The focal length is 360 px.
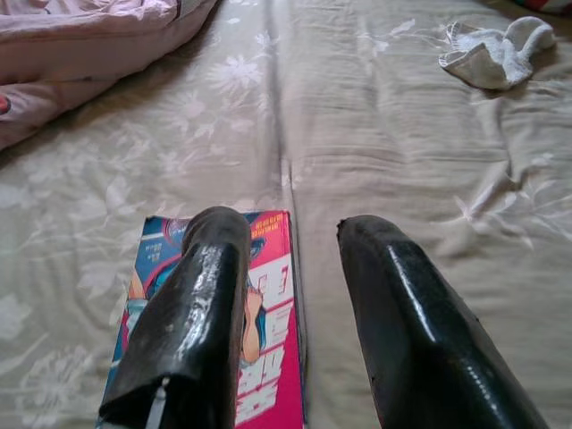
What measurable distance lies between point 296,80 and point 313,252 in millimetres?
290

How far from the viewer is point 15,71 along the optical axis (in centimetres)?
43.4

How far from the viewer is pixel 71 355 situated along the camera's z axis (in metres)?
0.291

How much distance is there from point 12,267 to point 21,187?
0.107 m

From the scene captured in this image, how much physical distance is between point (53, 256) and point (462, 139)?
0.491m

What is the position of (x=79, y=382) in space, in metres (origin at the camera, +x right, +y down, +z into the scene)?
(-0.160, 0.135, 0.278)

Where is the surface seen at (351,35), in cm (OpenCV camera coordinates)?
(11.7, -30.2, 60.5)

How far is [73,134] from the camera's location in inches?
17.67

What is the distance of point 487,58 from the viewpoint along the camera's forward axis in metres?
0.514

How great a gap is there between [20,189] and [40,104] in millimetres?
115

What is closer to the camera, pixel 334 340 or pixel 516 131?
pixel 334 340

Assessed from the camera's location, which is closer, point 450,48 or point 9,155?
point 9,155

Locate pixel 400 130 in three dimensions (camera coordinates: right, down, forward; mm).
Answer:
(156, -108, 471)

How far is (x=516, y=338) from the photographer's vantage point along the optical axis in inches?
11.90

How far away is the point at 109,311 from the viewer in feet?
1.029

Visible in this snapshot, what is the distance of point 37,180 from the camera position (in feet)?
1.324

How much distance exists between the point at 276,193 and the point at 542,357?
0.285m

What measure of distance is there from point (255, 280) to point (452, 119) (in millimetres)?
360

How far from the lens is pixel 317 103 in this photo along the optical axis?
19.52 inches

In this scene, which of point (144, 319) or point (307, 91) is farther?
point (307, 91)

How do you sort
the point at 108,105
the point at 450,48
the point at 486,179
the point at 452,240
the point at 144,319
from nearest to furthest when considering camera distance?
the point at 144,319, the point at 452,240, the point at 486,179, the point at 108,105, the point at 450,48

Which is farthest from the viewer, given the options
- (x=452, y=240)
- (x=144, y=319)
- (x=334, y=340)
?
(x=452, y=240)

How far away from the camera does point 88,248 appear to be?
1.153ft
